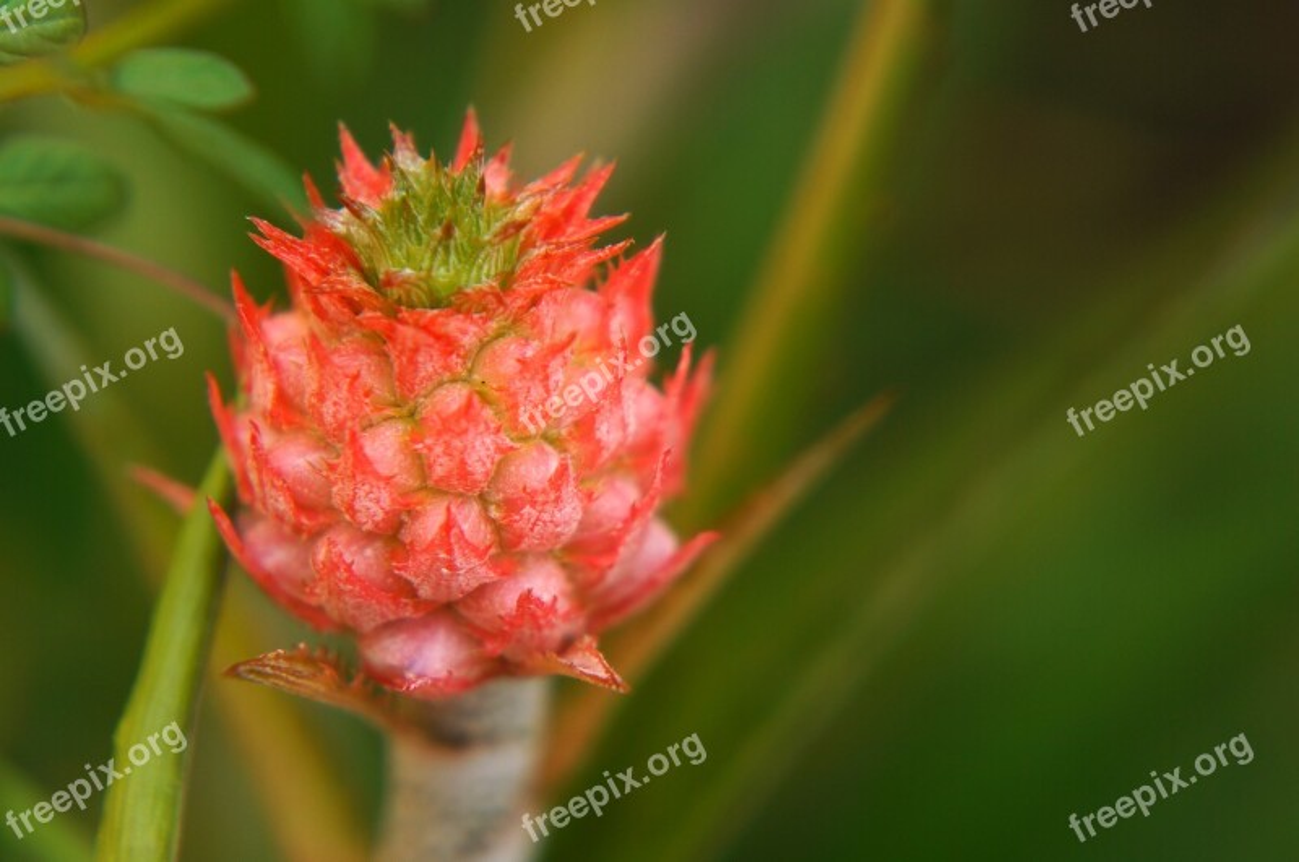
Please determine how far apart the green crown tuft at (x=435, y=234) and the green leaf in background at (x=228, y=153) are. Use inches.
2 inches
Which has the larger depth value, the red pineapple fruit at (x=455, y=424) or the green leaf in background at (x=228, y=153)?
the green leaf in background
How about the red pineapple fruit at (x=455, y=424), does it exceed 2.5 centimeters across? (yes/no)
yes
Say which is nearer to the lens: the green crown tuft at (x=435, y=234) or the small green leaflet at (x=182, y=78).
the green crown tuft
